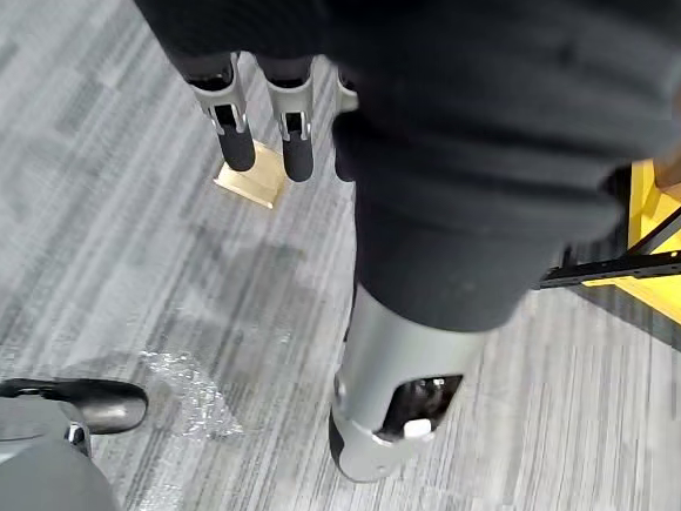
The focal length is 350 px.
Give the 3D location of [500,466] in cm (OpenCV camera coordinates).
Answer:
(33.7, 44.3, 73.1)

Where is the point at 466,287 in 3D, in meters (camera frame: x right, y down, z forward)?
(0.025, 0.006, 0.070)

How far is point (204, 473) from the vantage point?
57.7 cm

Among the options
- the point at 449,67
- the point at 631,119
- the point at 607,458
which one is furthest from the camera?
the point at 607,458

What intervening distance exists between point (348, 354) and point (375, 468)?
0.045 meters

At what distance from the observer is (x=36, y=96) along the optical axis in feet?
2.024

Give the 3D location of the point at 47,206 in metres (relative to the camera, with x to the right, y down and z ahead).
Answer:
(-0.479, -0.081, 0.583)

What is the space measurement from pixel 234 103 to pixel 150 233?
55.5 centimetres

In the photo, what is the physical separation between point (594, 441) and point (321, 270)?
0.747 m

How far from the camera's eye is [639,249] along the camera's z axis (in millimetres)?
678

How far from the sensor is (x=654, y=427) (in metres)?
0.838

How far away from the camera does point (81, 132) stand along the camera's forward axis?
62.3cm

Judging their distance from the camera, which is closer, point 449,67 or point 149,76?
point 449,67

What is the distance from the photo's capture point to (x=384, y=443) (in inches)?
3.99

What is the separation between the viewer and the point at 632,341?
87.2cm

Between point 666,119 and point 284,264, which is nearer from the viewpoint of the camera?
point 666,119

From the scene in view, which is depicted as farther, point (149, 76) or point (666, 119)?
point (149, 76)

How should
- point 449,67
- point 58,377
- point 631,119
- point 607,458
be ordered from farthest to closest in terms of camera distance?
point 607,458 > point 58,377 > point 631,119 > point 449,67

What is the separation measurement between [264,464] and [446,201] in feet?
2.203

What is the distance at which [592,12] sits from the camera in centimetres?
6.5

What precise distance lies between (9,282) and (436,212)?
718mm

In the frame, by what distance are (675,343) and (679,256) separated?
1.551ft

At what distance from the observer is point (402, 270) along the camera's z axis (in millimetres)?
72
